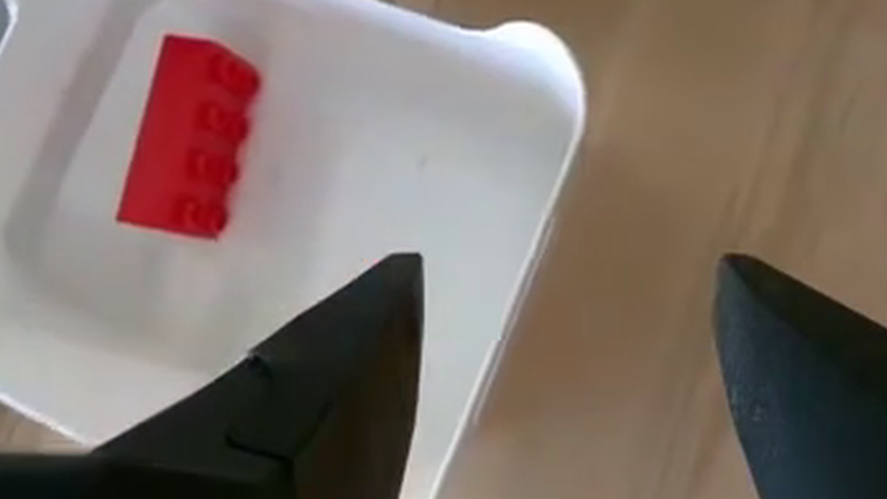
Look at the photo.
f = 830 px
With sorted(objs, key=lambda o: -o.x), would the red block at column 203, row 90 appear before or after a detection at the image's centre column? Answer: after
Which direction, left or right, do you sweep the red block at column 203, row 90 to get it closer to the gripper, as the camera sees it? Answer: right
